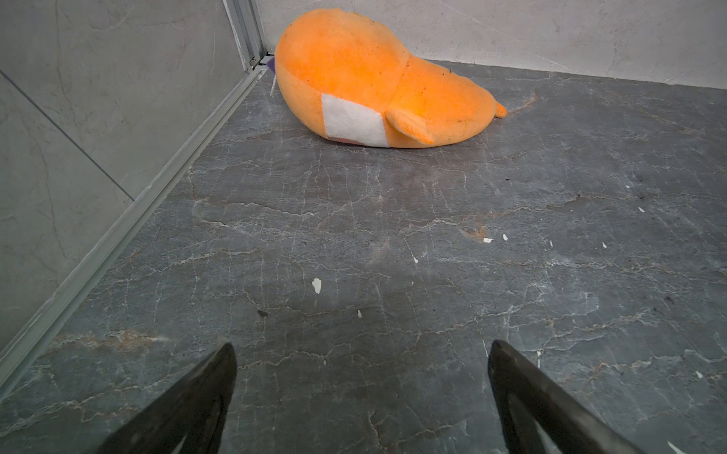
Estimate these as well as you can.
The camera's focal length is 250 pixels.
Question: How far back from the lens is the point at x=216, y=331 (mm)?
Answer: Roughly 157 mm

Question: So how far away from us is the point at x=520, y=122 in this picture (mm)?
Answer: Roughly 276 mm

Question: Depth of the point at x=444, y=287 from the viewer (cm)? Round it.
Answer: Roughly 17 cm

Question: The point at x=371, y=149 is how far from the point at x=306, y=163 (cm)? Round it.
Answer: Roughly 6 cm

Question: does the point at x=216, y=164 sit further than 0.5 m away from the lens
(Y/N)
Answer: N

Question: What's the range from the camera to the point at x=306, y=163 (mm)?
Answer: Roughly 239 mm

